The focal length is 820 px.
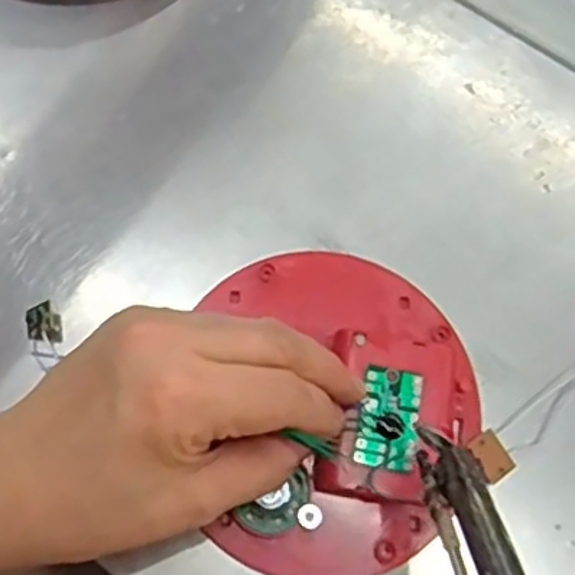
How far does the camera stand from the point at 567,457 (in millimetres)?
343

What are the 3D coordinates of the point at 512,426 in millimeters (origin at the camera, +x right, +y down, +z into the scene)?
(90, 55, 345)

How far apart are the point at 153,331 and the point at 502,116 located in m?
0.210

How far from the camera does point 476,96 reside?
1.262 feet

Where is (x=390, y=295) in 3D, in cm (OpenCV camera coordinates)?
(4.3, 0.3, 34.7)

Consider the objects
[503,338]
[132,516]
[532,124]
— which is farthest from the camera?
[532,124]

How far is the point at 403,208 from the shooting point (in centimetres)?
36.4

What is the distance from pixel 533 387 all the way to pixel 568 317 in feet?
0.110

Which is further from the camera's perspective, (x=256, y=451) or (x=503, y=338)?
(x=503, y=338)

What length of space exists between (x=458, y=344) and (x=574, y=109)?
13.6 centimetres

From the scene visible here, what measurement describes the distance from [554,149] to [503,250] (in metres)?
0.059

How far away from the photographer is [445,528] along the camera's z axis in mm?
272

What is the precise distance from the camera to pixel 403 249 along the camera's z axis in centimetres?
35.6

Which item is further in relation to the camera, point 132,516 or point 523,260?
point 523,260

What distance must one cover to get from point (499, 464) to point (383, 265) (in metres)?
0.089

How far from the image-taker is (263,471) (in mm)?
285

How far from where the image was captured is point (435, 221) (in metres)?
0.361

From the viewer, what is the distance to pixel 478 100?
385 millimetres

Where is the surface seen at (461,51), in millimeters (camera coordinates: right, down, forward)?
(85, -115, 394)

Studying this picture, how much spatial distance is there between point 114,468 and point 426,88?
23.0 cm

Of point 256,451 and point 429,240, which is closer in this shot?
point 256,451

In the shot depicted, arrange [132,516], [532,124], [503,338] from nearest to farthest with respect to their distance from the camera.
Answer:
[132,516] < [503,338] < [532,124]

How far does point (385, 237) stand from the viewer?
358mm
